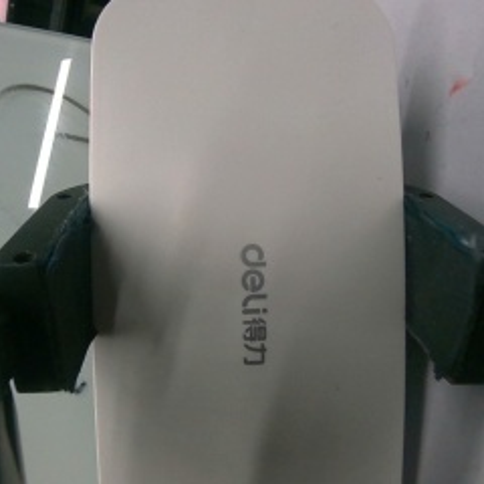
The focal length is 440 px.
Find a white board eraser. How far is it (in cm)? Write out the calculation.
Location: (245, 156)
Edge pixels: (93, 242), (402, 242)
Size in the image = 402 - 93 = 309 px
Physical size ~ 6.4 cm
Distance = focal length * physical size / size in the image = 440 * 6.4 / 309 = 9.1 cm
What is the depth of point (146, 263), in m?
0.091
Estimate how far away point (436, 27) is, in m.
0.114
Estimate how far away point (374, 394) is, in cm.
9.1
